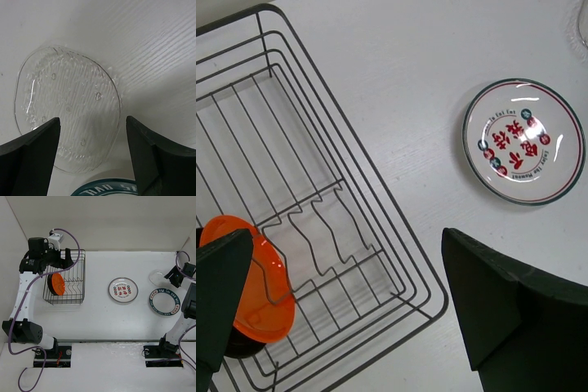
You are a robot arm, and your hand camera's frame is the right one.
Quick sanity check: is the small orange round plate at (252, 286) closer than 11 cm to the end effector tips? (Y/N)
=> N
